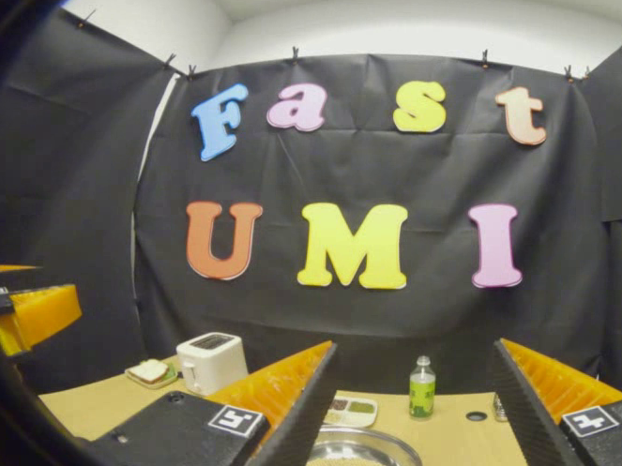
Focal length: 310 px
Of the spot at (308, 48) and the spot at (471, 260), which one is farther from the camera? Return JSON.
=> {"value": "spot at (308, 48)"}
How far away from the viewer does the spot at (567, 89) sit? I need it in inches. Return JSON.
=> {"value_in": 30.2}
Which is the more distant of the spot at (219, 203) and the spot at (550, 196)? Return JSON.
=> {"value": "spot at (219, 203)"}
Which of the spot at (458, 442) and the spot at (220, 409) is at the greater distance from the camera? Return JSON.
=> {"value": "spot at (458, 442)"}
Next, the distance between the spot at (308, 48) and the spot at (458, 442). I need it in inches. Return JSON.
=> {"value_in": 65.7}
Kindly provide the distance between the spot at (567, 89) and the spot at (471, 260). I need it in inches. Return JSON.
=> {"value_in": 36.8}
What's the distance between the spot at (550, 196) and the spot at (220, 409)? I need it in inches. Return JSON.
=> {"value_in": 42.6}
